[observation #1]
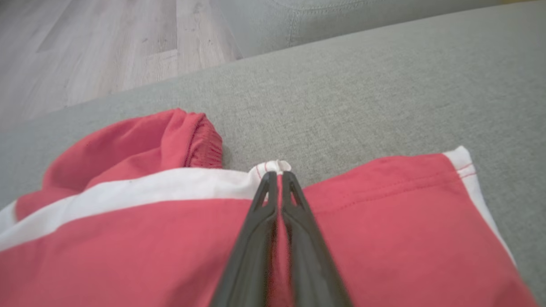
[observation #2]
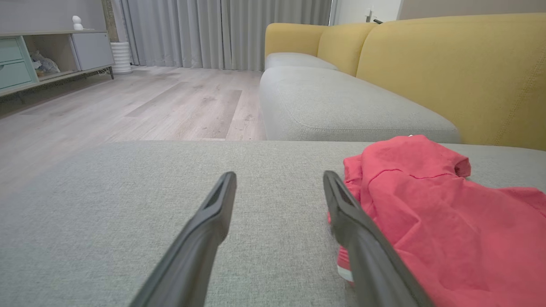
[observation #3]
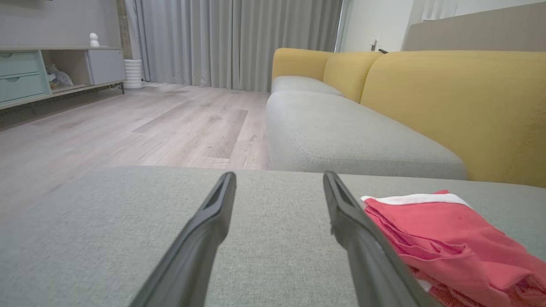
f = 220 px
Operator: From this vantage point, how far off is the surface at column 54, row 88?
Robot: Approx. 174.3 centimeters.
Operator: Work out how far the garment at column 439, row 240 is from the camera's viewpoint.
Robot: Approx. 18.4 centimeters.
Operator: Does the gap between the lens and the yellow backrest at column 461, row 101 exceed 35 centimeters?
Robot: Yes.
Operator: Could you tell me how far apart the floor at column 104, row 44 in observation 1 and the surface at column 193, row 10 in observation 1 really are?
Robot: Approx. 45.7 centimeters.
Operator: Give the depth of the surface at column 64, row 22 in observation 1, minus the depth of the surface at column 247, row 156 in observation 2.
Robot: 86.5 centimeters.
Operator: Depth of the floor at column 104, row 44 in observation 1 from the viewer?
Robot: Approx. 101.0 centimeters.
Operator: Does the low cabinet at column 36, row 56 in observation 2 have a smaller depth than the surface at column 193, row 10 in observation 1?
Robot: No.
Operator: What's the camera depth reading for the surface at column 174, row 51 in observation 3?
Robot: Approx. 323.6 centimeters.
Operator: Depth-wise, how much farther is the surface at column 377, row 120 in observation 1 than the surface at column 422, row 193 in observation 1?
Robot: Approx. 4.3 centimeters.
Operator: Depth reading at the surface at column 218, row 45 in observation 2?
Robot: Approx. 322.8 centimeters.
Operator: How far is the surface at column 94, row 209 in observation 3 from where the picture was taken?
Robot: Approx. 27.1 centimeters.
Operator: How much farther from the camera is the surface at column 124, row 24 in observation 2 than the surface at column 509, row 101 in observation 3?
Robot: 243.3 centimeters.
